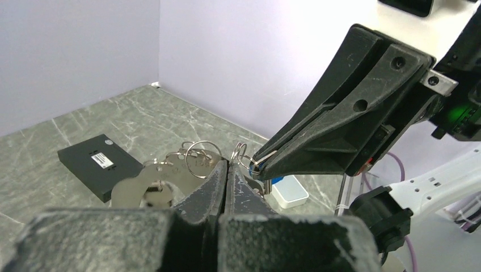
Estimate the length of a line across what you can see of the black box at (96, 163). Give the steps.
Actual span ≈ 10.6 cm
Edge pixels: (81, 180), (115, 144)
Span in the image = sqrt((115 - 81)^2 + (180 - 144)^2) = 50 px
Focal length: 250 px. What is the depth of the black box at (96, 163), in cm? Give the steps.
Distance = focal length * actual span / span in the image = 250 * 10.6 / 50 = 53.0 cm
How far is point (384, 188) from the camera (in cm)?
40.6
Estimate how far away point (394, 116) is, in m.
0.18
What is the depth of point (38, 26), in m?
0.51
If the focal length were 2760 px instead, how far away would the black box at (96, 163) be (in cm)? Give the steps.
Distance = focal length * actual span / span in the image = 2760 * 10.6 / 50 = 585.1 cm
